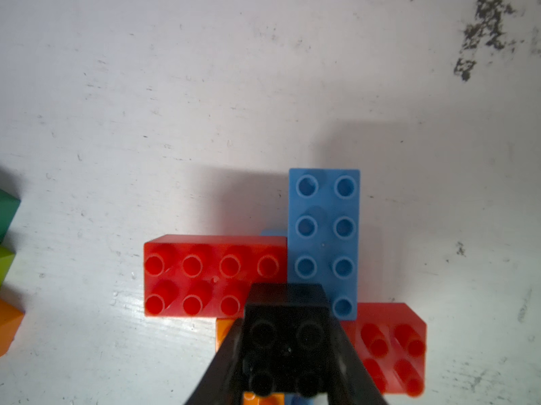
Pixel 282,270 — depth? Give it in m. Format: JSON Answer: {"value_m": 0.102}
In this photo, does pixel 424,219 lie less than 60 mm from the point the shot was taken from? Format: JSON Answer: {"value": false}
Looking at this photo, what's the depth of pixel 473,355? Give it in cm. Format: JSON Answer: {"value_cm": 14.0}
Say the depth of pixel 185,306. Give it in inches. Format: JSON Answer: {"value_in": 4.1}
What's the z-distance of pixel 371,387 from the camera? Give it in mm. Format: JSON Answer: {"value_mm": 60}
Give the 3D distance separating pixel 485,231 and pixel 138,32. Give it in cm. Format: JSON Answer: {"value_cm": 24.3}
